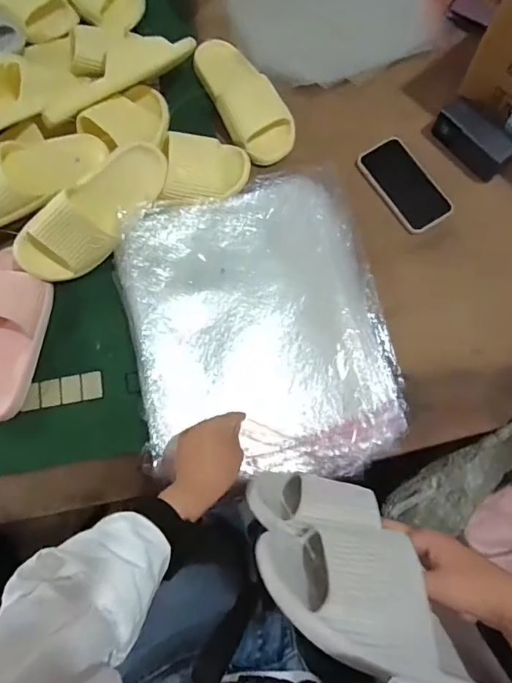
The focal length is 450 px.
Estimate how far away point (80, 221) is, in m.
0.639
